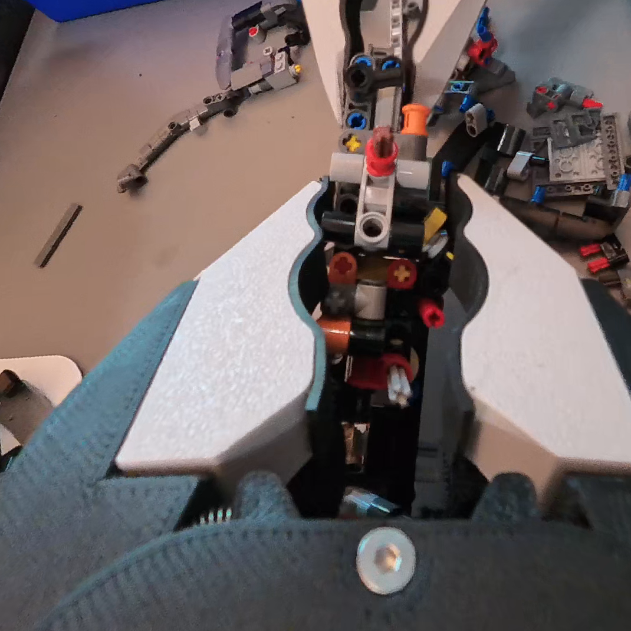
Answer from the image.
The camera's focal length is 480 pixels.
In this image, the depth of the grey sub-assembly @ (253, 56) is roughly 31.9 cm.
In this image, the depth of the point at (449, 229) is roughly 12.1 cm.
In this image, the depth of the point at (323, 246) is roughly 10.6 cm.
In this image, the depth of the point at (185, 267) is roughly 30.0 cm.
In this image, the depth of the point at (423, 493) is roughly 20.4 cm.
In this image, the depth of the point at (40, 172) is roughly 39.0 cm.
